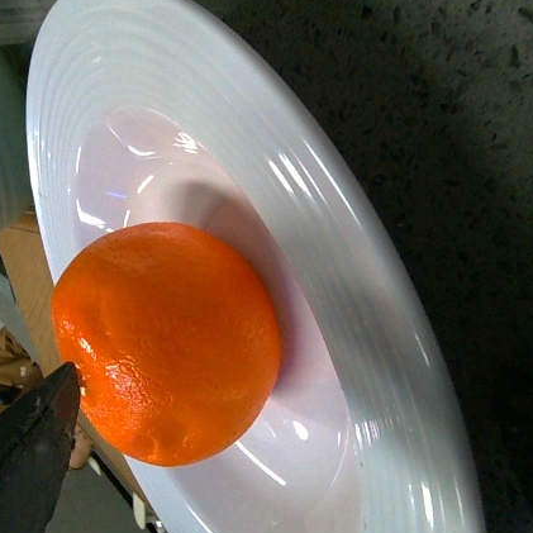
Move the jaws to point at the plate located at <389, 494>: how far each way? 2.0 cm to the right and 1.2 cm down should do it.
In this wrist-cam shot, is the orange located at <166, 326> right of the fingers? No
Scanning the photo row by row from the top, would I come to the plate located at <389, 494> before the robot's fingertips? No.
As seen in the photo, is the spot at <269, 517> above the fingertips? No.
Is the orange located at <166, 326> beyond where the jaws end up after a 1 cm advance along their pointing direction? Yes
